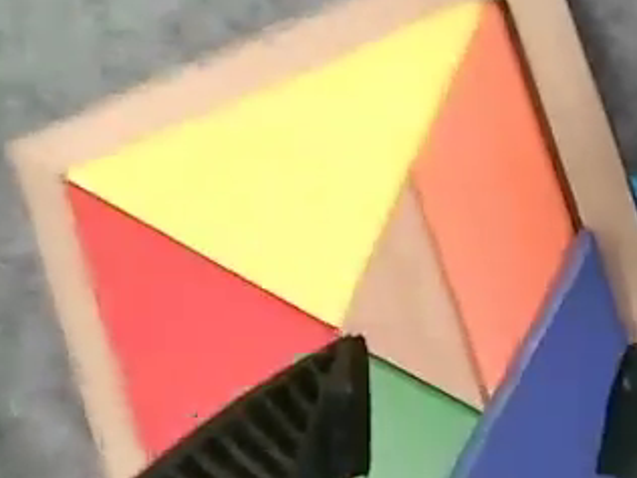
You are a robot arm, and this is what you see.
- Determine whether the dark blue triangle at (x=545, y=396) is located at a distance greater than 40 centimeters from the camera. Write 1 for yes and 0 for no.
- 0
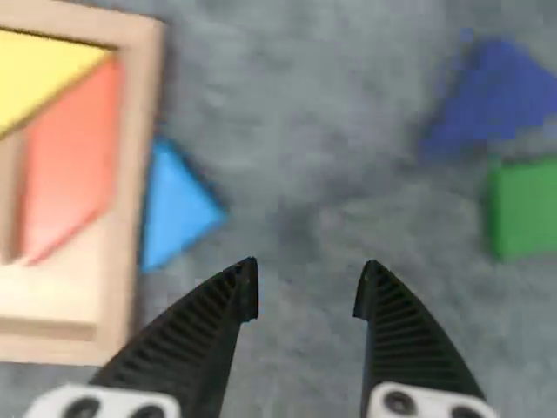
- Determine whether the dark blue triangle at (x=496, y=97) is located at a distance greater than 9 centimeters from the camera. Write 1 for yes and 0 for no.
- 1
